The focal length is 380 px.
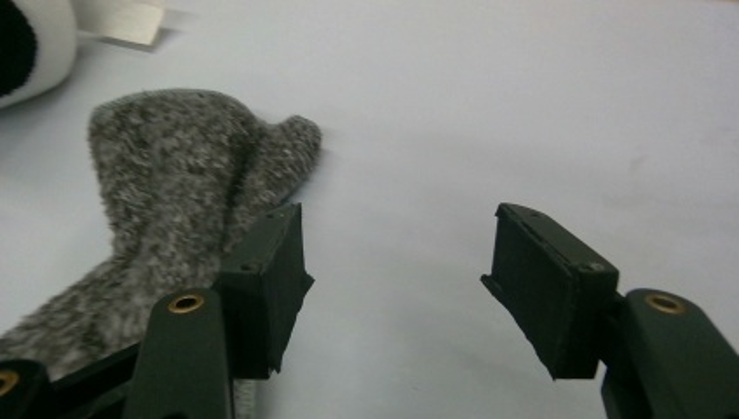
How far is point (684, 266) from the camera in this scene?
0.145 meters

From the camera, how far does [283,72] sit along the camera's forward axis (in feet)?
0.768

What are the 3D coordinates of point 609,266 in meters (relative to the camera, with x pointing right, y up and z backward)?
(0.044, -0.010, -0.069)

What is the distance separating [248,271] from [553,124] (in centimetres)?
17.0

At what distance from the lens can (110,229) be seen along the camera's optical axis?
0.606 feet

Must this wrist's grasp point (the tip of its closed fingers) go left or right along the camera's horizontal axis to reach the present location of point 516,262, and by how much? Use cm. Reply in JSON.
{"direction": "right", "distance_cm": 2.6}

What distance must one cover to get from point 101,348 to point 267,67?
175 millimetres

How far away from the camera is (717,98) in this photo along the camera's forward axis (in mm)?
180

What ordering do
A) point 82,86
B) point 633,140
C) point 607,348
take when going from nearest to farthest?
point 607,348
point 633,140
point 82,86

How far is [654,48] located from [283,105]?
8.10 inches

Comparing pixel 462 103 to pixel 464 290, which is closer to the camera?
pixel 464 290

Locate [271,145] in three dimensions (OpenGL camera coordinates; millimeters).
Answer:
(-51, 33, -198)

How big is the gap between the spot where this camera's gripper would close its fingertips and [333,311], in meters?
0.060

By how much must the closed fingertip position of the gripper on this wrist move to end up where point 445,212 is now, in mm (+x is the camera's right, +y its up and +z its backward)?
(26, 5, -60)

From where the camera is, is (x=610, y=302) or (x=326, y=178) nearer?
(x=610, y=302)

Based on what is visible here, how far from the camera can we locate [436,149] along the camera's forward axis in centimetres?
19.0

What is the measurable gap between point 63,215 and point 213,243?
0.098 m

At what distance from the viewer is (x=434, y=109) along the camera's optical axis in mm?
202

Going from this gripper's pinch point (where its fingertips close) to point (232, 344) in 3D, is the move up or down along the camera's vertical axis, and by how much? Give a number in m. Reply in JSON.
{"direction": "down", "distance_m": 0.019}

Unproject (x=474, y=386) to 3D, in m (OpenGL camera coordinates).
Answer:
(0.038, -0.063, -0.134)

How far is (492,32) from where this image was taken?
227 millimetres

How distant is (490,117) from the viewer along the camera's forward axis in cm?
19.3

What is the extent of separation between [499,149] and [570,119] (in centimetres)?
3.8

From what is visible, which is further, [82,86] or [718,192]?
[82,86]

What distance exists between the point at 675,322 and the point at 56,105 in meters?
0.330

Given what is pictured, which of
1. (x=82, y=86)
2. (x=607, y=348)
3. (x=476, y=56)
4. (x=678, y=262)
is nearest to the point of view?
(x=607, y=348)

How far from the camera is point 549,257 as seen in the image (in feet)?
0.247
